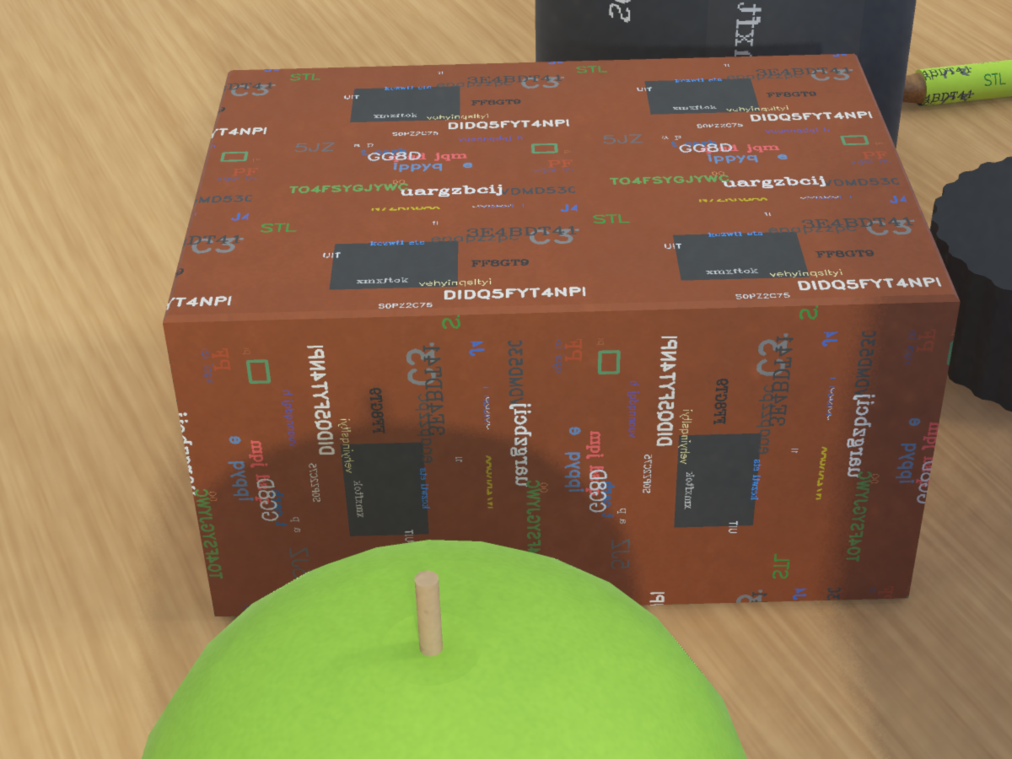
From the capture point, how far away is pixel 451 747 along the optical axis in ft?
0.552

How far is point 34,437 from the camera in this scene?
0.320 m

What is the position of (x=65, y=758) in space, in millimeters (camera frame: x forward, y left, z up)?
(256, 68, -59)

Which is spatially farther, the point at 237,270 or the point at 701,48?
the point at 701,48

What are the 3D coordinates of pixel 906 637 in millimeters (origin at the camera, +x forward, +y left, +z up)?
(273, -66, -43)

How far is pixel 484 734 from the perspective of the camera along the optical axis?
16.9 centimetres

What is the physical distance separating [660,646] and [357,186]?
4.38 inches

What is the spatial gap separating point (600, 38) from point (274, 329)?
12.9 cm

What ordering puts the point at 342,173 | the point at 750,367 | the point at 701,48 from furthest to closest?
the point at 701,48, the point at 342,173, the point at 750,367

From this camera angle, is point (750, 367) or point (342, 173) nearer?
point (750, 367)

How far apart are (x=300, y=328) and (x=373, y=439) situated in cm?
2.3

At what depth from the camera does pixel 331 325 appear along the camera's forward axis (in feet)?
0.798

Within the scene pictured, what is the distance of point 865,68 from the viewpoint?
0.344 meters

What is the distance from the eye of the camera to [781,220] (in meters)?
0.260

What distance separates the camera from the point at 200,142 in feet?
1.357

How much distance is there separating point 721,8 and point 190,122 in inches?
6.15

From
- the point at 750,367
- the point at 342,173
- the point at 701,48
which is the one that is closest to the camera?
the point at 750,367

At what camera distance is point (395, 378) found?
249 mm

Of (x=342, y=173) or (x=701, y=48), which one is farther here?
(x=701, y=48)

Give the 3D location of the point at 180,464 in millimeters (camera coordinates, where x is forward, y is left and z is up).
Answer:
(313, 62, -16)

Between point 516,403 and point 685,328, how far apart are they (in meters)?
0.028

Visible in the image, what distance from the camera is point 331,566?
19.7cm
